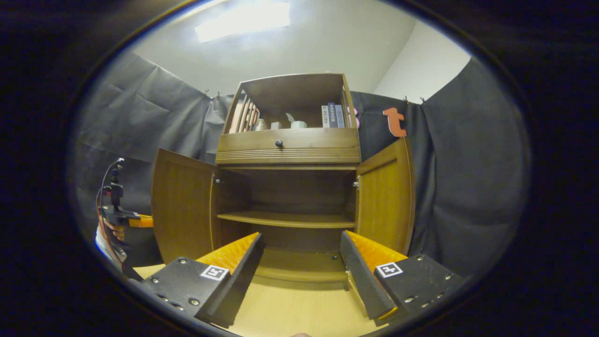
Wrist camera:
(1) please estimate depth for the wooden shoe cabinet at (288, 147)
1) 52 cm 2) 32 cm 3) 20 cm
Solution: 1
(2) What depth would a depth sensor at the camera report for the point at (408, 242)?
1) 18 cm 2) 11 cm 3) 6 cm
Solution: 1
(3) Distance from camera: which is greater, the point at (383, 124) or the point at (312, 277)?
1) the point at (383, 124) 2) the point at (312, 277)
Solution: 1
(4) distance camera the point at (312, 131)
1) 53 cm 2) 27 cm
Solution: 1
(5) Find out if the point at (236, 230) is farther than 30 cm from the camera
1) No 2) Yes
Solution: 2
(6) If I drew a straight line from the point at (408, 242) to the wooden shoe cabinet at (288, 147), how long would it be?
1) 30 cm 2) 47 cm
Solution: 2
